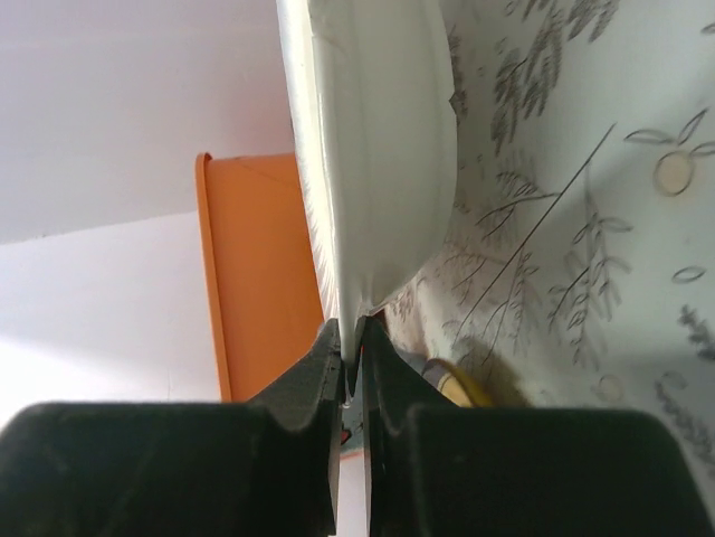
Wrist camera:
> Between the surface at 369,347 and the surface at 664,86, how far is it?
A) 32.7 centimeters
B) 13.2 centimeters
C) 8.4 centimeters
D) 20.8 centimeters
C
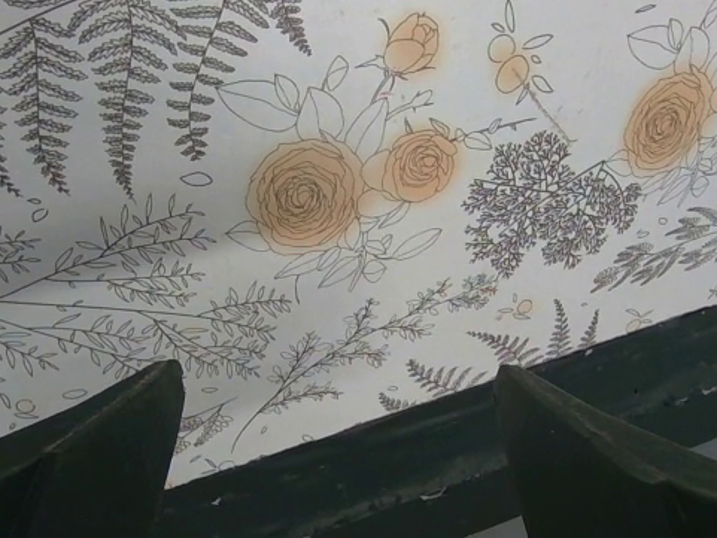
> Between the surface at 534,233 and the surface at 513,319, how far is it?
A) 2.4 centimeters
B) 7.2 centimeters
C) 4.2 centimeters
C
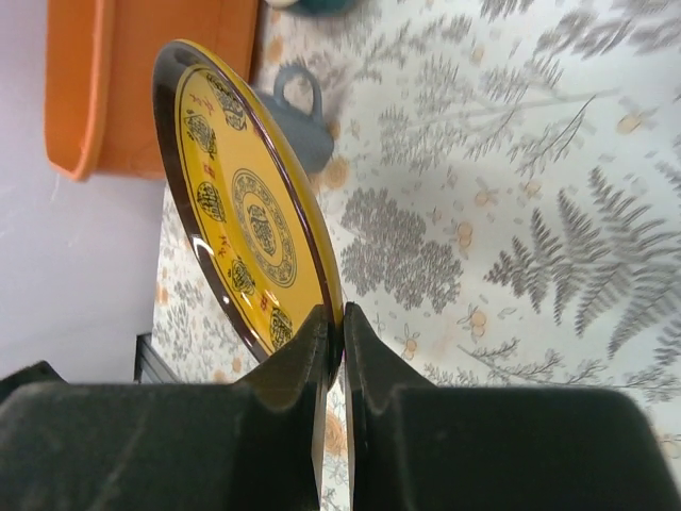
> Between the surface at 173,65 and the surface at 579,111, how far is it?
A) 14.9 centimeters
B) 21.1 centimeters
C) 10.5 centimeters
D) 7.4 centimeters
B
